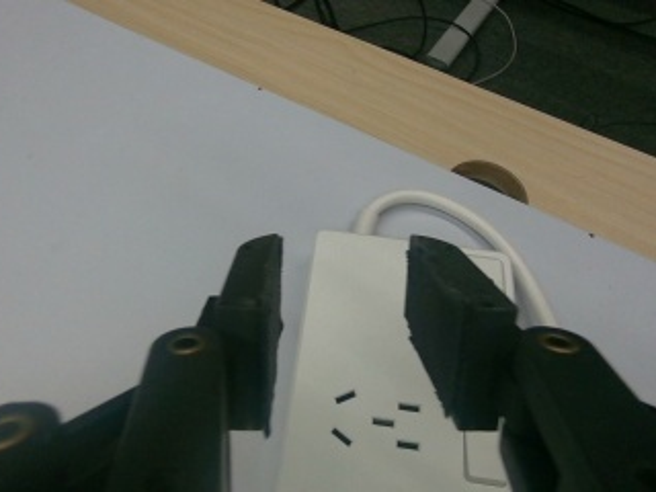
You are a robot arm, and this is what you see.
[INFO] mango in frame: No
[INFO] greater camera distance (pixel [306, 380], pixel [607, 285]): Pixel [607, 285]
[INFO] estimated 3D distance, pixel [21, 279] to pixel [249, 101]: 155 mm
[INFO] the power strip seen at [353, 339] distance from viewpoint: 174 mm
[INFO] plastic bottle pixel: Can't see any plastic bottle
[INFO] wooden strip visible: Yes
